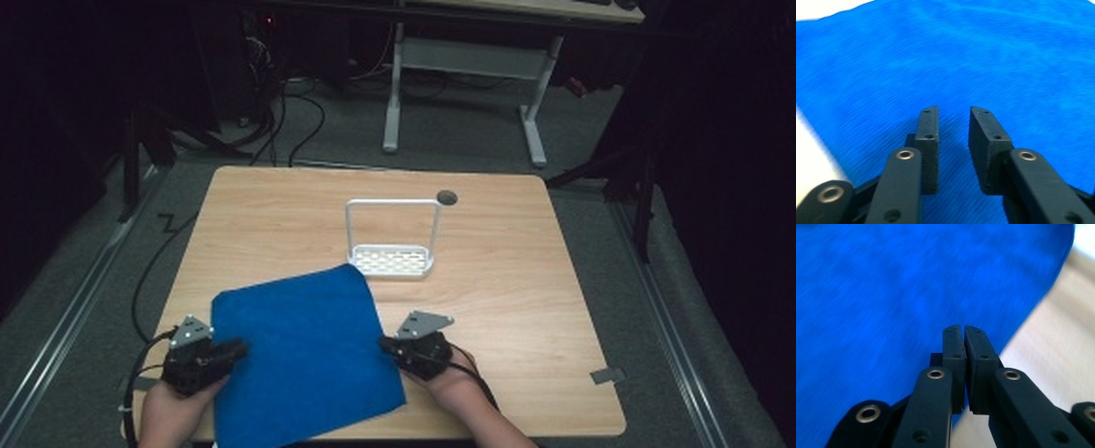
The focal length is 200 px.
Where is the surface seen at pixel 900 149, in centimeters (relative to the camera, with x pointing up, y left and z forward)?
(-1.4, 1.6, 7.2)

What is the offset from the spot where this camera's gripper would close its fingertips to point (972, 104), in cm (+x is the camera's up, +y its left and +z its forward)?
(1.3, -1.6, 3.3)

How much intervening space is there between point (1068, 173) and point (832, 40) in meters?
0.194

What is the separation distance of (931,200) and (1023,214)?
0.045 metres

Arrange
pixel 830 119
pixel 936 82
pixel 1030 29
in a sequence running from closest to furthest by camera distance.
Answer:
pixel 830 119, pixel 936 82, pixel 1030 29

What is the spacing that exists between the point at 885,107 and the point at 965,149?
6.1 centimetres

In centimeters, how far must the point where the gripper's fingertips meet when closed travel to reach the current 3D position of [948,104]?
3.2

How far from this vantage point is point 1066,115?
157 mm

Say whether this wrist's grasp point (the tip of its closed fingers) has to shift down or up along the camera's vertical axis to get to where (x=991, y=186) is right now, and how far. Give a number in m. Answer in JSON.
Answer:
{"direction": "down", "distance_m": 0.021}

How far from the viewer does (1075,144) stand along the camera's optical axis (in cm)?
14.7

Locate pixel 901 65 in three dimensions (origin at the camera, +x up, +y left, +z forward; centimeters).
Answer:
(3.6, 3.4, 15.4)

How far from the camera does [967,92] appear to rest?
15.3cm

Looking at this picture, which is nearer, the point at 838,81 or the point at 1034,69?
the point at 838,81

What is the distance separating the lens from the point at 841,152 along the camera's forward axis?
4.51 inches

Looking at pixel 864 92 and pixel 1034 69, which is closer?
pixel 864 92

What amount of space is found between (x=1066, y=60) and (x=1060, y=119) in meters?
0.063

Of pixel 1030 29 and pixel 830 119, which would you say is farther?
pixel 1030 29

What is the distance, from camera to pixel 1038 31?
0.194 meters

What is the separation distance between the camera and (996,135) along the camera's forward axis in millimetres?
79

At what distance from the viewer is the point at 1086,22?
0.216 m

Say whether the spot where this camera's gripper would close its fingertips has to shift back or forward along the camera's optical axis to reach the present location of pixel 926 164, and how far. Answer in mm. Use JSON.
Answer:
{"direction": "back", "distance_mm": 37}

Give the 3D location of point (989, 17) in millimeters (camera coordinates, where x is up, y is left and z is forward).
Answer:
(87, -40, 189)

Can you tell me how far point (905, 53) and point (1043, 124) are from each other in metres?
0.117

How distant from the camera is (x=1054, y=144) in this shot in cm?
14.5

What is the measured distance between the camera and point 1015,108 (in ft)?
0.505

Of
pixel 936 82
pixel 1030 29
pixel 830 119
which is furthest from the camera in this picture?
pixel 1030 29

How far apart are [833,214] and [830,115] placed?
97 millimetres
